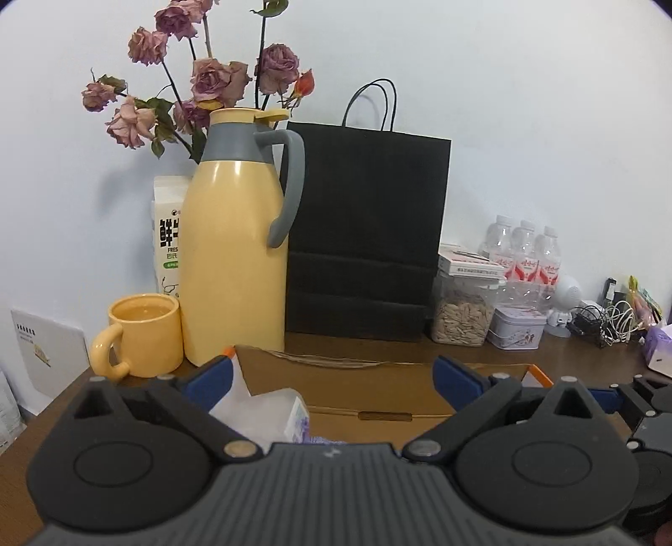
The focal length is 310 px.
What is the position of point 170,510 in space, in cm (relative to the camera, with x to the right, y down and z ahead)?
(-2.8, 3.9, 3.7)

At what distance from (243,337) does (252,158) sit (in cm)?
20.4

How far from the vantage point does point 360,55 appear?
48.0 cm

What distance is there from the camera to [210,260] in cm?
32.2

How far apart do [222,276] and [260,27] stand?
1.691 ft

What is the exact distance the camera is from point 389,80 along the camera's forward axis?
494 mm

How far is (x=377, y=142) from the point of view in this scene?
432mm

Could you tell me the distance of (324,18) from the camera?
456 millimetres

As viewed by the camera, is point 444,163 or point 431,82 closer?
point 444,163

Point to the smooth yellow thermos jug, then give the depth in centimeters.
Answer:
(235, 261), 32.6 centimeters

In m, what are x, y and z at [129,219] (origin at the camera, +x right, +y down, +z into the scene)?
(-0.441, -0.131, 0.568)

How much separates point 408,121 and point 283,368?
1.569 ft

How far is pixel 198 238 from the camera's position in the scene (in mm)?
319

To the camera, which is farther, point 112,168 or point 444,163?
point 112,168

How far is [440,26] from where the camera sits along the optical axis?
45.2 centimetres

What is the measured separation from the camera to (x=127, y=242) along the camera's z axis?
58.1 centimetres

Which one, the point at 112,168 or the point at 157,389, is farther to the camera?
the point at 112,168

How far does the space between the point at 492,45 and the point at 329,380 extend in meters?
0.701
